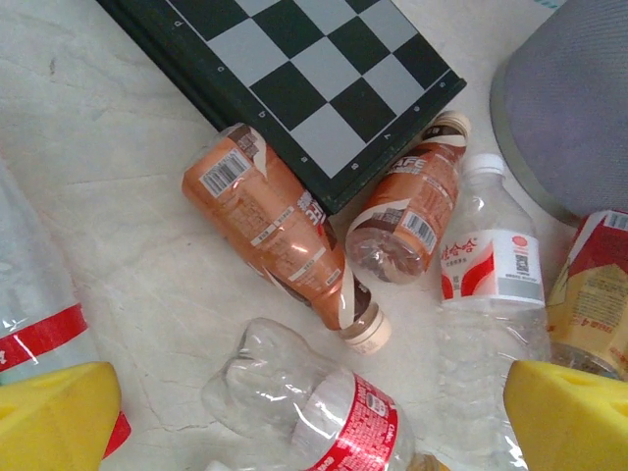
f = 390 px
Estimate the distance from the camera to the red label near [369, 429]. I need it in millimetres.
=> Seen from the camera, the red label near [369, 429] lies at a depth of 200 millimetres.
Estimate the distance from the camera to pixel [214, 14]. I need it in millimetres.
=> Seen from the camera, pixel [214, 14] lies at a depth of 255 millimetres.
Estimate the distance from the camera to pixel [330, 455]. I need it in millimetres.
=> Seen from the camera, pixel [330, 455] lies at a depth of 194 millimetres.
